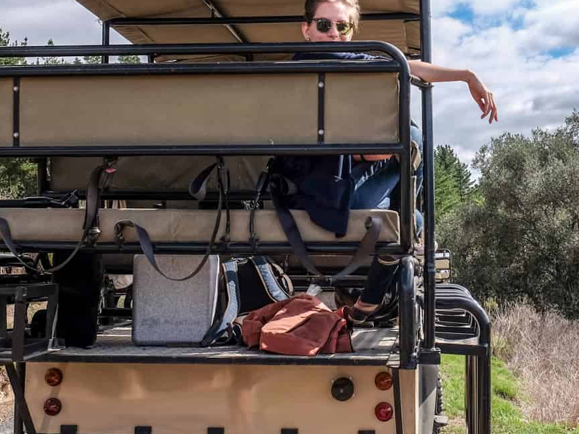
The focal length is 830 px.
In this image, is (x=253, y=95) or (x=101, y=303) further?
(x=101, y=303)

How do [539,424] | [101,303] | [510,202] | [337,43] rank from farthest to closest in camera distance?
[510,202], [539,424], [101,303], [337,43]

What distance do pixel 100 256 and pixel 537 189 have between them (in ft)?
91.4

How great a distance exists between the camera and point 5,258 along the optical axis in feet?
12.3

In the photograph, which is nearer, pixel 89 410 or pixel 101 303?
pixel 89 410

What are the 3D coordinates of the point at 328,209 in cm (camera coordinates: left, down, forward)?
(-15, -3, 318)

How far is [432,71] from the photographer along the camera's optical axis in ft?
12.0

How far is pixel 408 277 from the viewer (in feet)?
9.87

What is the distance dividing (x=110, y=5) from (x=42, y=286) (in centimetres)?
317

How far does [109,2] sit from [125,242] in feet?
10.6

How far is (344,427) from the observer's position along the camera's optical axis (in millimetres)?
3258

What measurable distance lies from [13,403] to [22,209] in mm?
9329

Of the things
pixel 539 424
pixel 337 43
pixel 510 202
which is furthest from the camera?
pixel 510 202

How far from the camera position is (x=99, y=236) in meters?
3.38

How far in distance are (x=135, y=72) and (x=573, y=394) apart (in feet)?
28.5

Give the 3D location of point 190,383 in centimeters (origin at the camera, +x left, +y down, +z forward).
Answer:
(38, 65, 337)

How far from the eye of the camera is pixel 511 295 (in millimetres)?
30110

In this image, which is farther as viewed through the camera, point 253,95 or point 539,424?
point 539,424

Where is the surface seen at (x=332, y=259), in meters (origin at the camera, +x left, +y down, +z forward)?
(-0.22, 0.21, 4.15)

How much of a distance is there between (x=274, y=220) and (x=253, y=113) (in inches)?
16.5

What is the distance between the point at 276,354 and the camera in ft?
10.5

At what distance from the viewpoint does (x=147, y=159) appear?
3858mm

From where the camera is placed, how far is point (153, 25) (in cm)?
648
